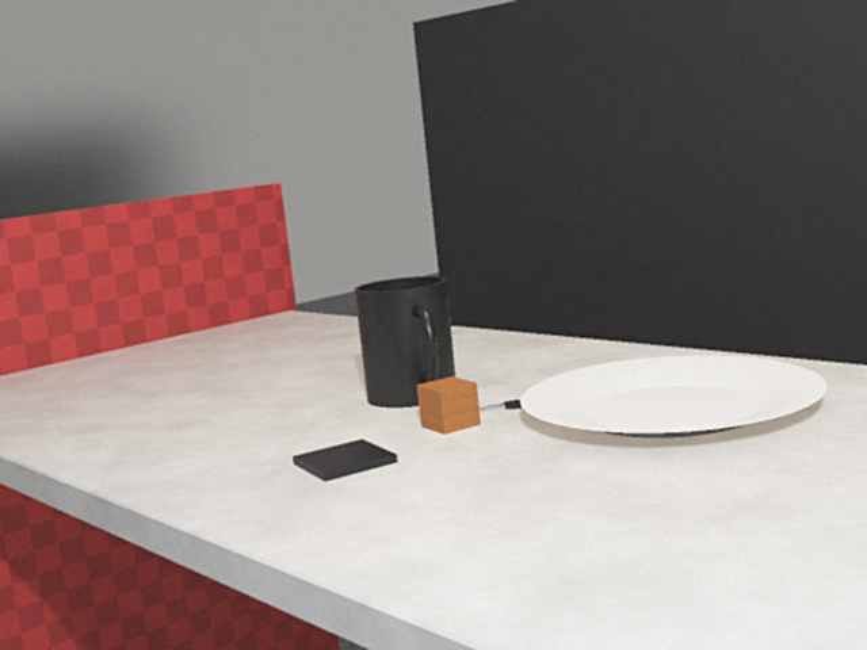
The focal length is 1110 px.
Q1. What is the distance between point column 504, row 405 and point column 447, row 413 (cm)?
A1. 8

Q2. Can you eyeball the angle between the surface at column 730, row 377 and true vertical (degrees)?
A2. 72

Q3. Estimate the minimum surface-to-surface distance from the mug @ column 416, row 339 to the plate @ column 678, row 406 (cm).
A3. 8

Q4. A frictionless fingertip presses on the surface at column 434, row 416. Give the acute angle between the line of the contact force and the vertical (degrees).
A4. 90

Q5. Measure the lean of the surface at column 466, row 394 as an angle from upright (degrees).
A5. 0

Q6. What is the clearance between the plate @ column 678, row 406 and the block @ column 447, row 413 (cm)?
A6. 3

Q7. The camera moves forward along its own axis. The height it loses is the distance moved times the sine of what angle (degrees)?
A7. 10

